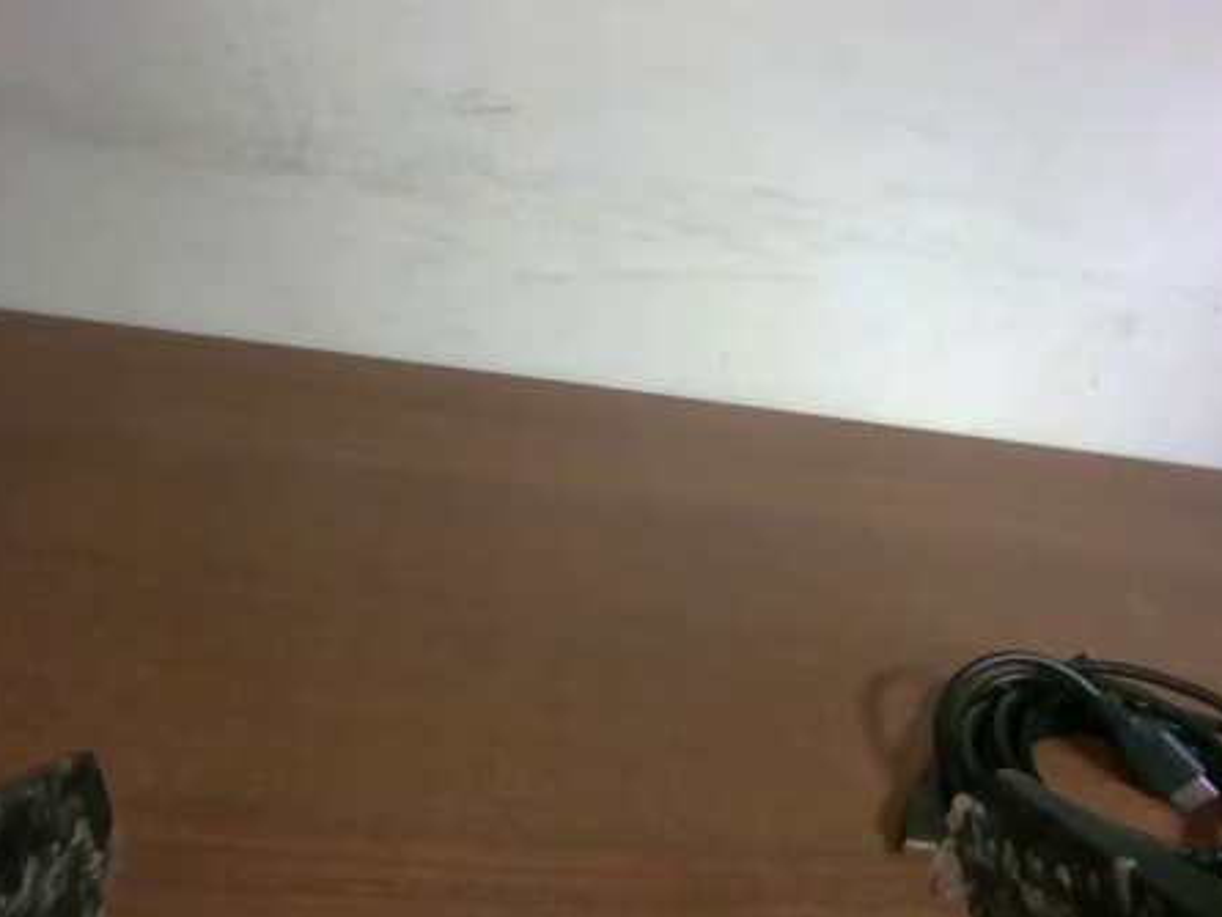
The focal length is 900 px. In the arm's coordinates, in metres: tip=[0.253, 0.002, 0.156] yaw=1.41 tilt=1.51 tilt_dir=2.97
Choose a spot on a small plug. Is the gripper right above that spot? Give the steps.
Small plug: pixel (1184, 770)
Where the gripper would land: below the picture
Offset right in the picture ≈ 0.268 m
Offset up in the picture ≈ 0.181 m
Picture right, in the arm's axes = (cos(yaw), sin(yaw)) = (cos(1.41), sin(1.41)) = (0.160, 0.987)
Picture up, in the arm's axes = (-sin(yaw), cos(yaw)) = (-0.987, 0.160)
Move = offset right × picture right + offset up × picture up = 0.268 × (0.160, 0.987) + 0.181 × (-0.987, 0.160) = (-0.136, 0.293) m
Target = tip + move = (0.253, 0.002) + (-0.136, 0.293) = (0.117, 0.295) m
Distance to move = √((-0.136)² + 0.293²) = 0.323 m
Lined up (within 0.02 m)? 0.323 ≥ 0.02, so no
